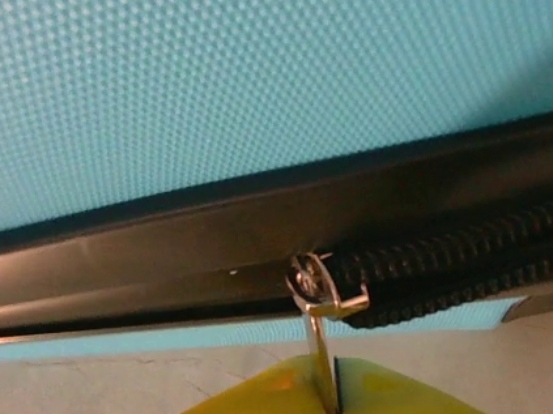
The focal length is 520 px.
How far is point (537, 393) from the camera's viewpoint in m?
0.147

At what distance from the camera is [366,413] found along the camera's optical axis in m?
0.071

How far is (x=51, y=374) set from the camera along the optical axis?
209 millimetres

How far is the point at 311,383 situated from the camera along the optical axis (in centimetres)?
8.2

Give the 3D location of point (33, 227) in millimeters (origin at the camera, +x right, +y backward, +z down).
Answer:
(-39, -86, 3)

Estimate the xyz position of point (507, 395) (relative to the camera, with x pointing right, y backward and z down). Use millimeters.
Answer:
(70, -149, 57)

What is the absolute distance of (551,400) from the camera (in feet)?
0.475

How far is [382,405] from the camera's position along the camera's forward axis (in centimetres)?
7.3

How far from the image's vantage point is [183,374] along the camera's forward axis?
18.9 centimetres

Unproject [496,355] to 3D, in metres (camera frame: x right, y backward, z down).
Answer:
(0.068, -0.155, 0.046)

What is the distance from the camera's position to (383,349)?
0.550 feet

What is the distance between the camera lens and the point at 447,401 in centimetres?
7.3
